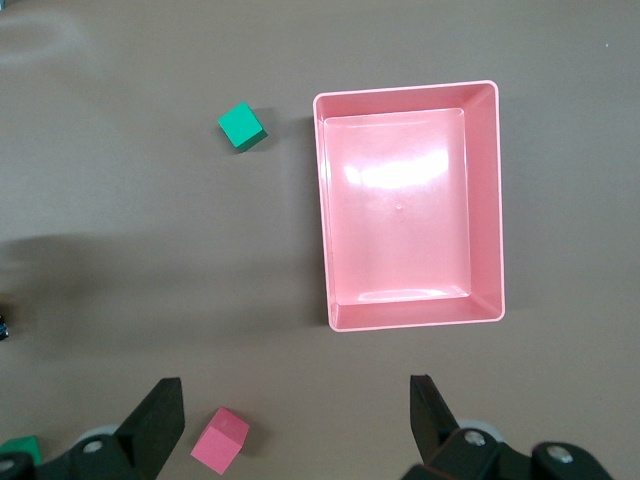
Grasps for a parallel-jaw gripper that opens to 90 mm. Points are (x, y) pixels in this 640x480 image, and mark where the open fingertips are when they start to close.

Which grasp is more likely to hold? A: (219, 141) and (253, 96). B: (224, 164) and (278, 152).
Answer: A

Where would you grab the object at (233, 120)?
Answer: [[226, 141], [264, 115]]

